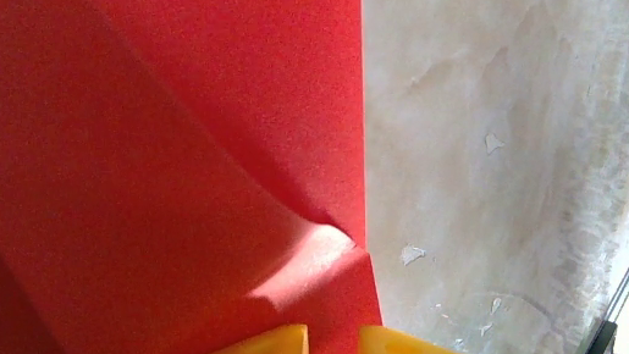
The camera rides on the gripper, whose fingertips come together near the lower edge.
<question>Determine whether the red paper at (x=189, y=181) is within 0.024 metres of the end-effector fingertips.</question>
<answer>Nope.</answer>
